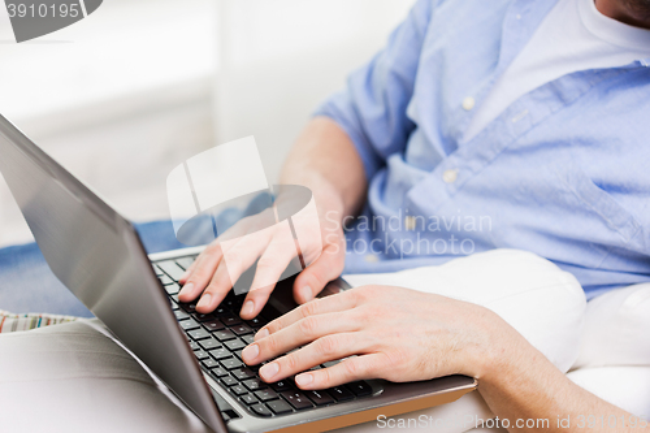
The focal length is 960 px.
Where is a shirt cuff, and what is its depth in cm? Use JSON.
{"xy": [352, 130], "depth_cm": 145.4}
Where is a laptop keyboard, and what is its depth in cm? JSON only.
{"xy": [229, 347], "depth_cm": 93.1}
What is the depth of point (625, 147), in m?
1.104
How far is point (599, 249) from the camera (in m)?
1.129
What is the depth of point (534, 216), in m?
1.157
